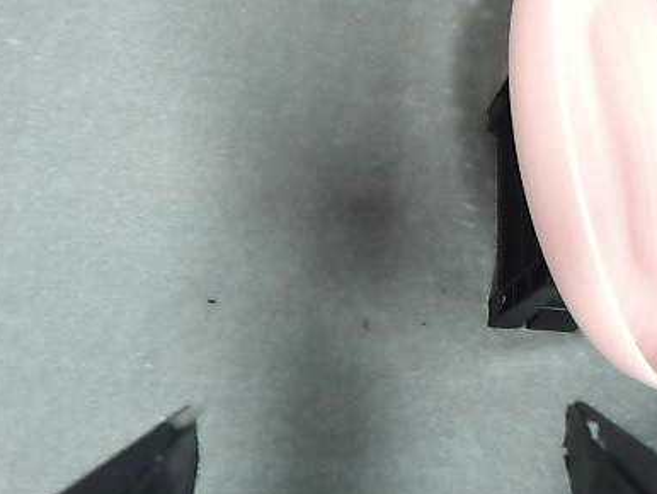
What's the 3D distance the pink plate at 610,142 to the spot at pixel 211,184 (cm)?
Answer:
19.6 cm
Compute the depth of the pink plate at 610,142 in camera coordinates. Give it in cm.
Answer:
36.6 cm
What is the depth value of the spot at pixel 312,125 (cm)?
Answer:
40.2 cm
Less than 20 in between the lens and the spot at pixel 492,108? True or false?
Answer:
true
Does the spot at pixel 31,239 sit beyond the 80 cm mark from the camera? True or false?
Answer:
false
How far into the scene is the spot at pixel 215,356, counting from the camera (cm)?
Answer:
36.0 cm
